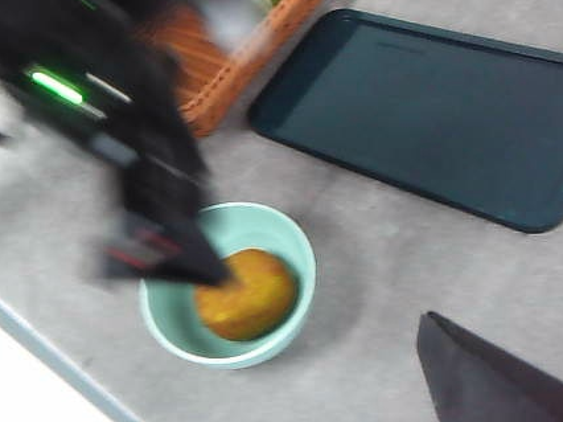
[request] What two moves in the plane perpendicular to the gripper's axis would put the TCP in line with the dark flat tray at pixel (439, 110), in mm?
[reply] Right 196 millimetres, down 44 millimetres
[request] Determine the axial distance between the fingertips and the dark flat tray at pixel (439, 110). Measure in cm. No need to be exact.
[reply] 37 centimetres
